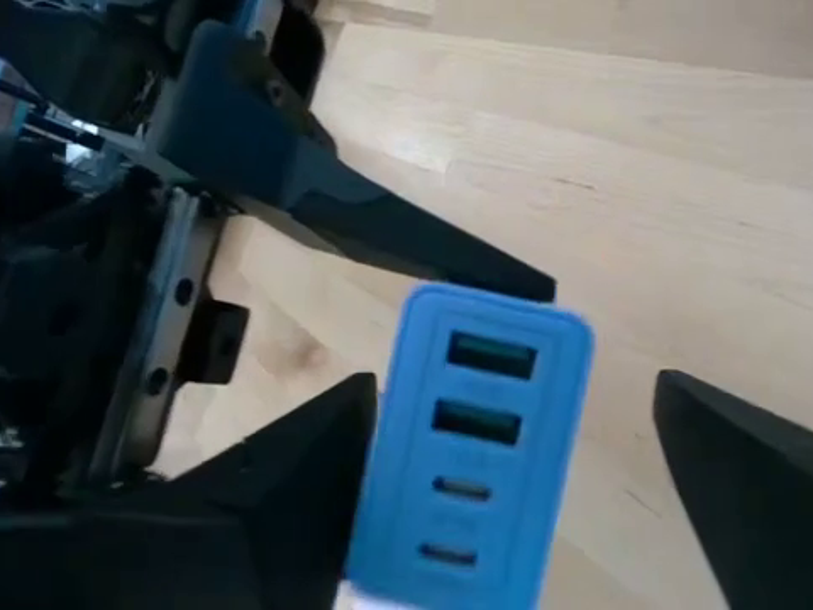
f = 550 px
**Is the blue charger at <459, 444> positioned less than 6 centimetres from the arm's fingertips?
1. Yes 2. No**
1

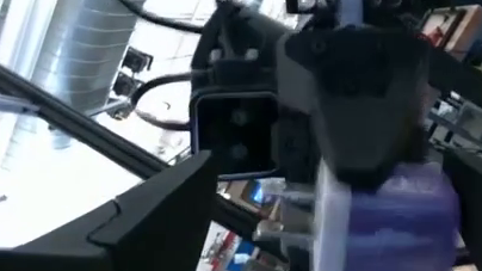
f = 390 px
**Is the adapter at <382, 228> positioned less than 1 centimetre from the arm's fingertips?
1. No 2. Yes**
1

